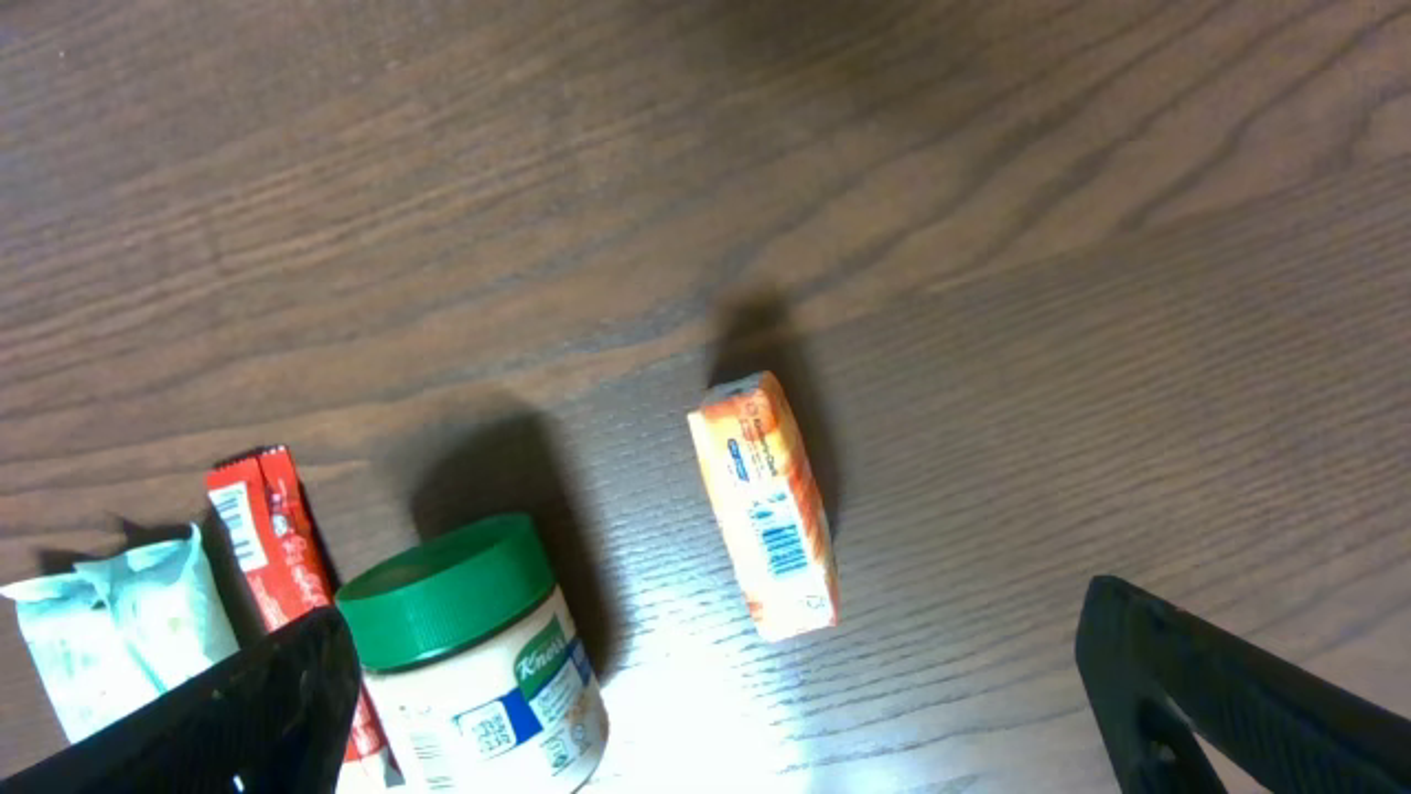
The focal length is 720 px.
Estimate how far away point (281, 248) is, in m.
0.263
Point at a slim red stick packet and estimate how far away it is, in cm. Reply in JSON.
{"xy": [252, 484], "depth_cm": 26.8}
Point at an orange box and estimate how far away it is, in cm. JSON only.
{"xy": [757, 473], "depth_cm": 20.7}
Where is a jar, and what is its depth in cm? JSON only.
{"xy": [477, 671], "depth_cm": 20.9}
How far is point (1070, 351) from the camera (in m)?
0.249
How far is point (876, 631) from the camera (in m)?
0.266
